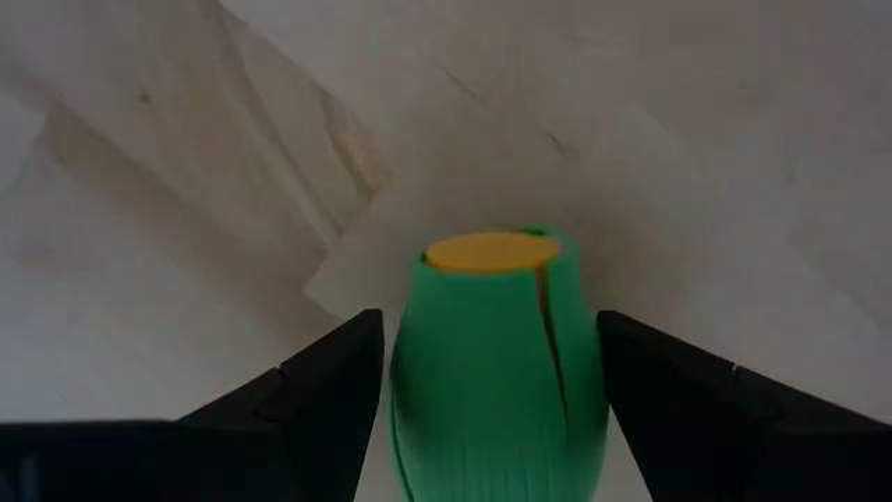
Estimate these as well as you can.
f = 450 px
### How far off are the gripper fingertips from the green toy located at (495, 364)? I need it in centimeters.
2.1 cm

